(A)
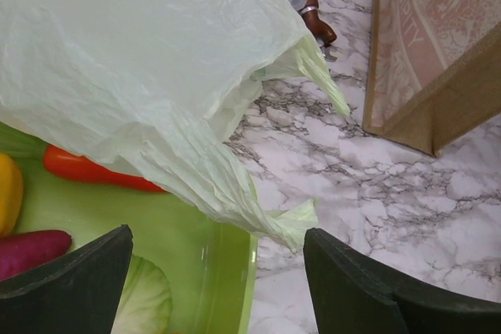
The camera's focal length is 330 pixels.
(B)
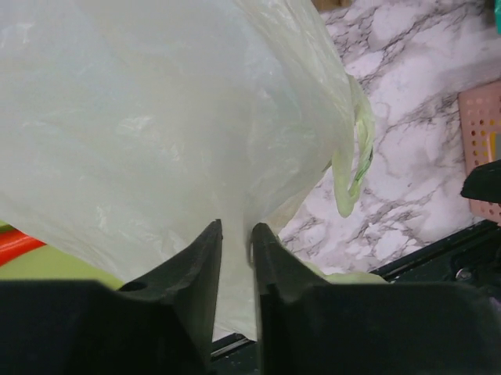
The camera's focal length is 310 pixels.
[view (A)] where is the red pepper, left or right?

Left

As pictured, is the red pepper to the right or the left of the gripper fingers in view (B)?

Left

